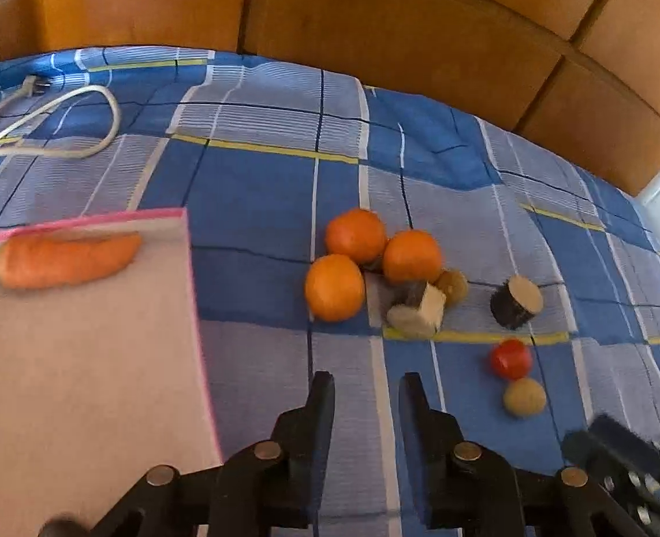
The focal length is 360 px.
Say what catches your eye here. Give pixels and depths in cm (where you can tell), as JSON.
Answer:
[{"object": "carrot", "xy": [63, 259], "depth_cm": 16.7}, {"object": "pink-rimmed tray", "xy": [186, 291]}, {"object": "blue checked bedspread", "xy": [264, 187], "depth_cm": 26.4}]

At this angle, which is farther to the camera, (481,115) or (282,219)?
(481,115)

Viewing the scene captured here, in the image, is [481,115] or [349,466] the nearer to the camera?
[349,466]

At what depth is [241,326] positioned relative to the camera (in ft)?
0.65

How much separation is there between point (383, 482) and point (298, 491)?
12.4cm

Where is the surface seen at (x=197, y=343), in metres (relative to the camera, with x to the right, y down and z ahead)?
(-0.062, 0.034, 0.154)

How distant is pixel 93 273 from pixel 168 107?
18.9cm

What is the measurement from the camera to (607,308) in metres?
0.28

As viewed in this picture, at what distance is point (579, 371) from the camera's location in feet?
0.73

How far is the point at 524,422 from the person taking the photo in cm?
19.6

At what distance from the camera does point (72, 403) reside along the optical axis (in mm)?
142

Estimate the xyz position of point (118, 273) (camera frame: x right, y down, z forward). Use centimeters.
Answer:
(-13.2, 0.1, 19.2)

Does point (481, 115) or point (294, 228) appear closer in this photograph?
point (294, 228)

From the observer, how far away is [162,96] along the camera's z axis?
0.30 metres

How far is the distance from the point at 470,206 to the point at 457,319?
0.13 meters

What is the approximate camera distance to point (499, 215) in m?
0.30

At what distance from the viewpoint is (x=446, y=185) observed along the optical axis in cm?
31.8

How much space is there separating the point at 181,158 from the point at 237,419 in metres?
0.20
